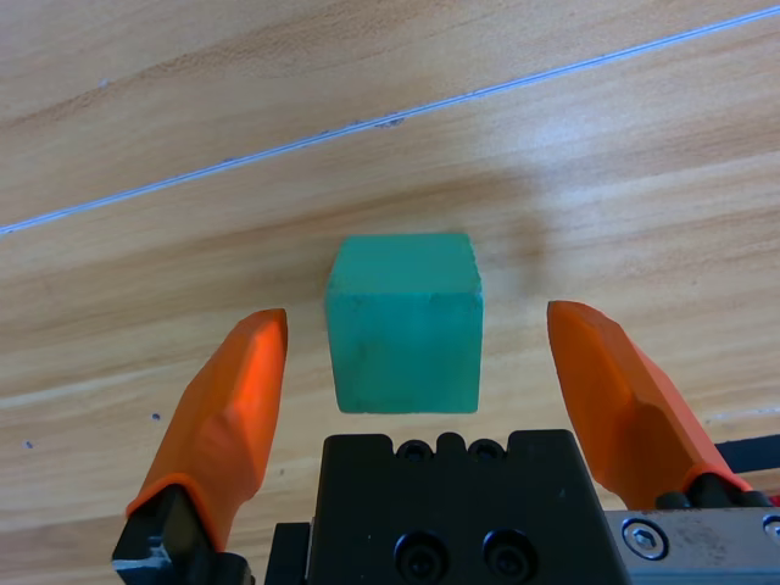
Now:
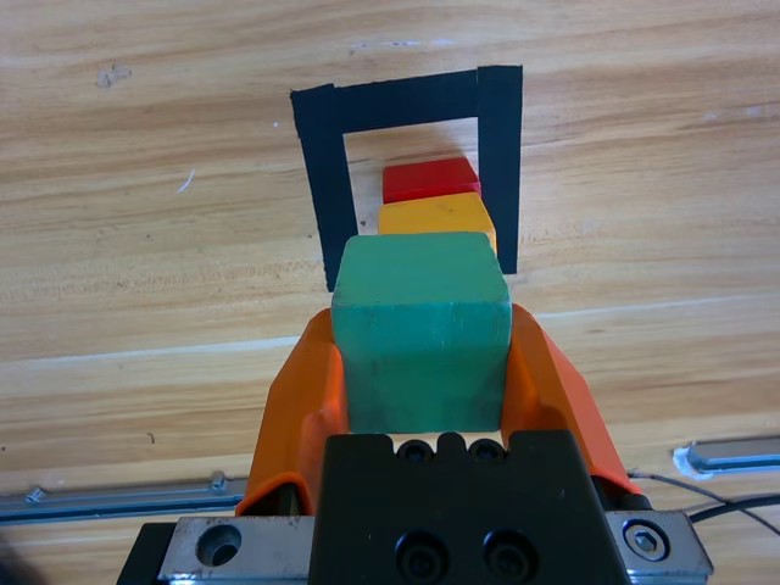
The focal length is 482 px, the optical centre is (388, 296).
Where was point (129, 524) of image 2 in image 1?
out of view
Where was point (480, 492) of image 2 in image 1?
on the gripper
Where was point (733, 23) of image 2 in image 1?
out of view
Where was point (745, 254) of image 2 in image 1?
out of view
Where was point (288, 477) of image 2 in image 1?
on the gripper
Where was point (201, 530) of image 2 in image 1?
on the gripper
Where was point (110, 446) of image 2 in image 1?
out of view
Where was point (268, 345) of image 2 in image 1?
out of view
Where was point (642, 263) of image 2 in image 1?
out of view
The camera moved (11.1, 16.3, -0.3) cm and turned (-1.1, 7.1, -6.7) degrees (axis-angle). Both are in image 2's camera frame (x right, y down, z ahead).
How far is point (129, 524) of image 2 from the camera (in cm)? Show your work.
Match in image 1: out of view, so can't triangulate
Depth ~ 36.2 cm
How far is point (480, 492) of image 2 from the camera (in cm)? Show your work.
Match in image 1: it moves with the camera, so can't triangulate
Depth ~ 6.8 cm
